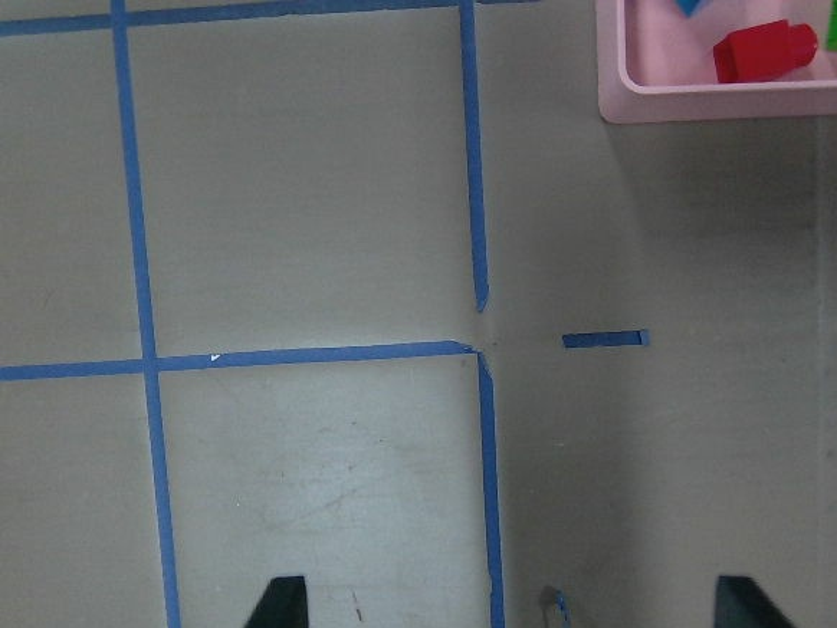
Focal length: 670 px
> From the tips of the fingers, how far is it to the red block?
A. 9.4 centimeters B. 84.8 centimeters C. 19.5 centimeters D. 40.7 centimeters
D. 40.7 centimeters
